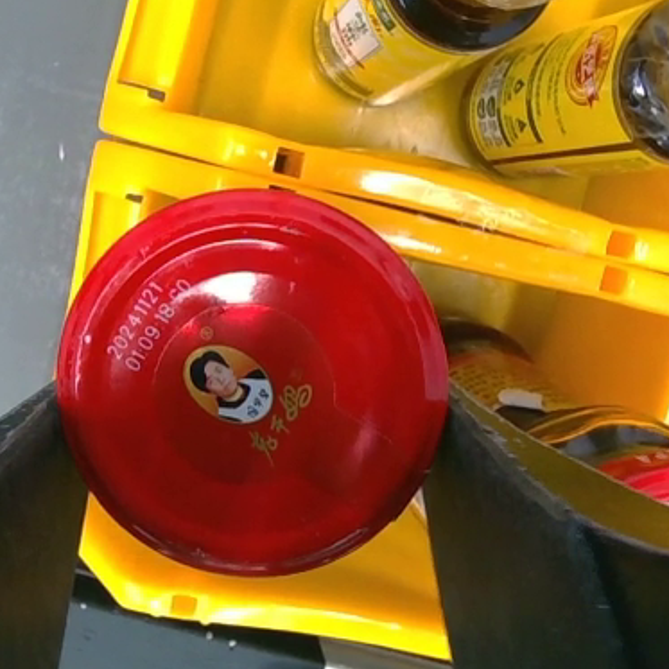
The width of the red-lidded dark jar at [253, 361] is 0.06 m.
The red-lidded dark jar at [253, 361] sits 0.12 m from the camera.
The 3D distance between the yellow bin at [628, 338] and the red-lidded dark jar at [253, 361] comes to 0.14 m.
